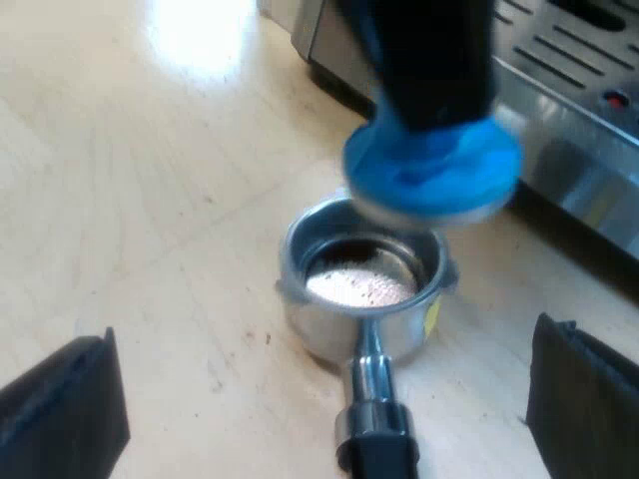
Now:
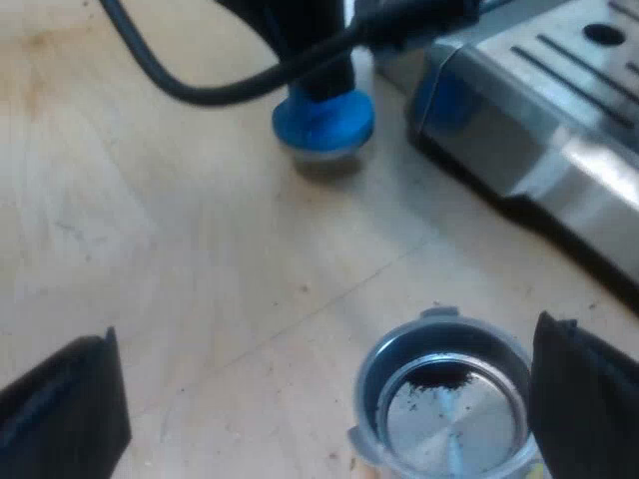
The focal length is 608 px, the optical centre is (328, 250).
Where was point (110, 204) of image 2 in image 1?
out of view
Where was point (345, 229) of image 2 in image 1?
[244, 147]
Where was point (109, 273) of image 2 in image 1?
[3, 194]
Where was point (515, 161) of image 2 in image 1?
hidden
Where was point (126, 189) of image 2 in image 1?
[13, 117]
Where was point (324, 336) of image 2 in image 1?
[232, 238]
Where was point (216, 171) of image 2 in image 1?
[108, 100]
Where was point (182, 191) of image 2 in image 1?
[74, 118]
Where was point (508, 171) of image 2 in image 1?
hidden
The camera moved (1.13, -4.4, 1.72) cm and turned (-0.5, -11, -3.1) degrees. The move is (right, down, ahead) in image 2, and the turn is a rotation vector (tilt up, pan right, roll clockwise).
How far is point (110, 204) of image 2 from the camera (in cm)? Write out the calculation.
Match in image 1: out of view, so can't triangulate
Depth ≈ 30.3 cm
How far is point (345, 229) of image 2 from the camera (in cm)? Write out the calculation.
Match in image 1: (244, 147)
Lens distortion: small
Corrected for the turn = (244, 147) rotated by (0.5, 11, 3.1) degrees = (367, 141)
Shift in y = 141 - 229 = -88 px
Pixels from centre = 141 - 250 = -109 px
Depth = (focal length * move down - pixels from centre * move ahead) / shift = (608 * (-4.4) - (-109) * 1.72) / (-88) = (-2675.2 - (-187.48)) / (-88) = -2487.72 / (-88) = 28.3 cm
